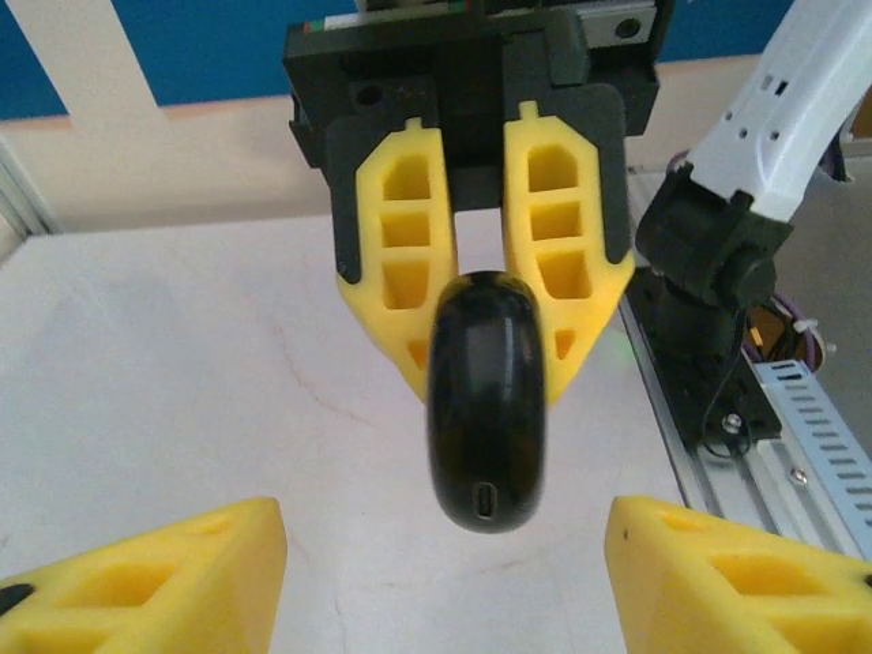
The real-world width of the case at [488, 409] is close to 0.019m.
The case at [488, 409] lies at roughly 0.084m from the camera.
In the real world, the longest dimension of the case at [488, 409] is about 0.045m.
